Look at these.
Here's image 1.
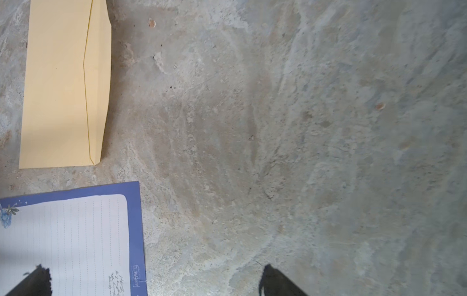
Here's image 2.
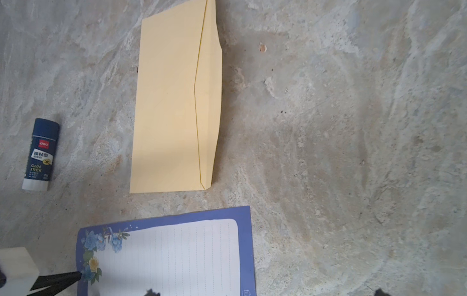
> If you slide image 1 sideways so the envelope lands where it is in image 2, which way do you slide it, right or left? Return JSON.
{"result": "right"}
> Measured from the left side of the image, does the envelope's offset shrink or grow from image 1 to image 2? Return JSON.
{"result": "grow"}
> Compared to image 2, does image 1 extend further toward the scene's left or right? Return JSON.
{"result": "right"}
